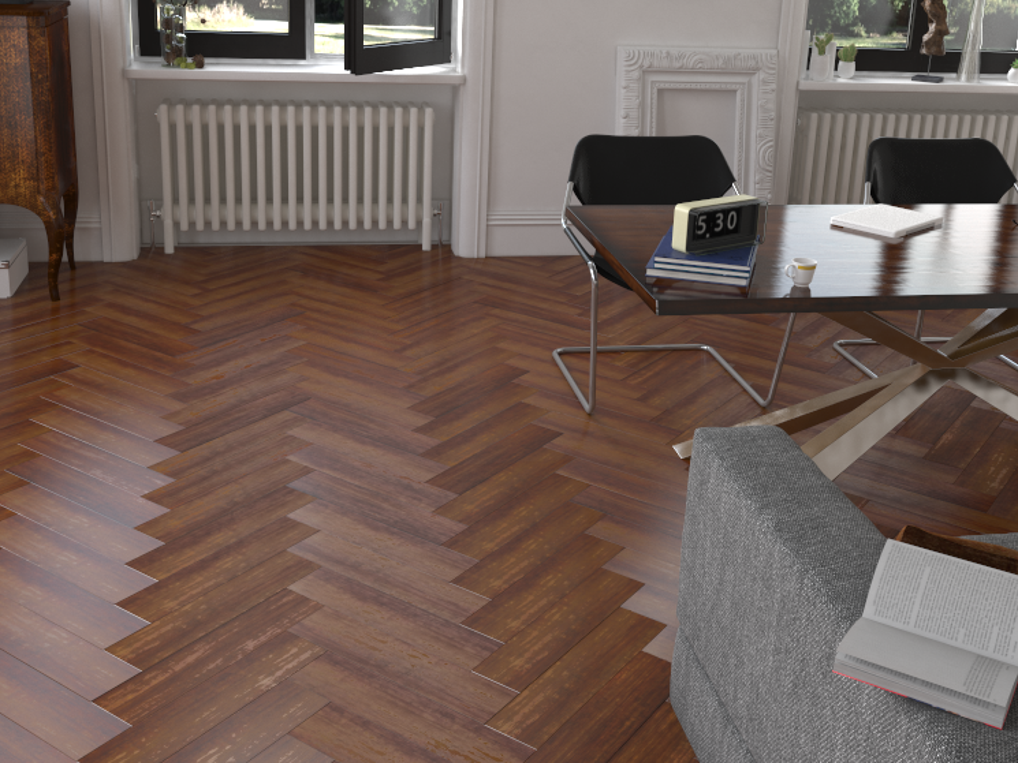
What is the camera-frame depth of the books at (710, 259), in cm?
327.4
